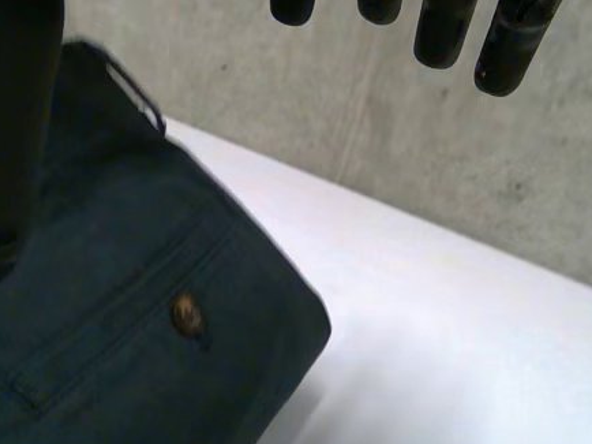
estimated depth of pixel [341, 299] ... 0.441 meters.
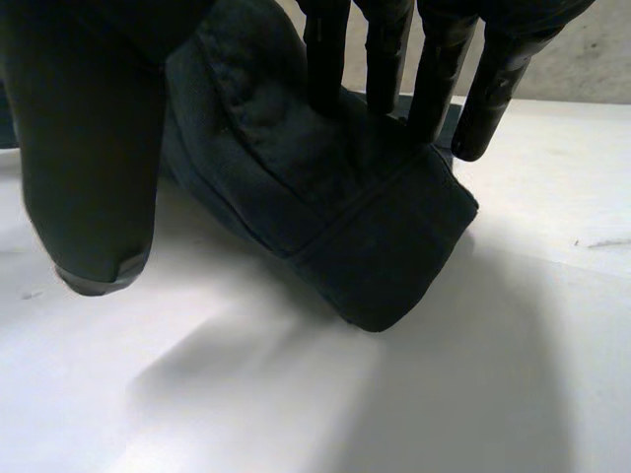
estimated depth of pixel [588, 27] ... 0.544 meters.
